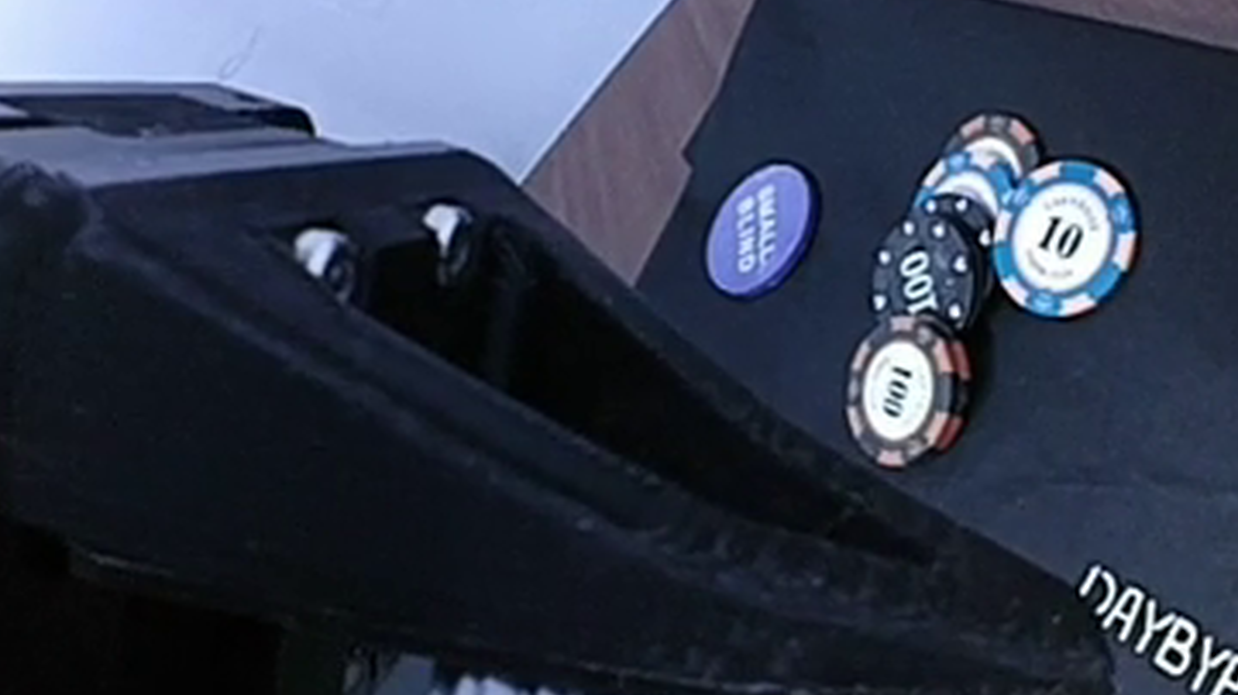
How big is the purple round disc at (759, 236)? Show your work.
True size ≈ 4.7 cm
Opposite edges: (730, 295), (793, 169)
Size in pixels = √((793 - 730)² + (295 - 169)²) = 141 px
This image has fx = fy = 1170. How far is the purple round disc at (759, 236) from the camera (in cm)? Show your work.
Distance from the camera = focal length · true size / size in pixels = 1170 · 4.7 / 141 = 39.0 cm
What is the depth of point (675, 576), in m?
0.070
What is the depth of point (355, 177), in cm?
9.4
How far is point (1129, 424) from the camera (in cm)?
25.8
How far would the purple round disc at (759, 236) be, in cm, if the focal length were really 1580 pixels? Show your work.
Distance from the camera = focal length · true size / size in pixels = 1580 · 4.7 / 141 = 52.7 cm
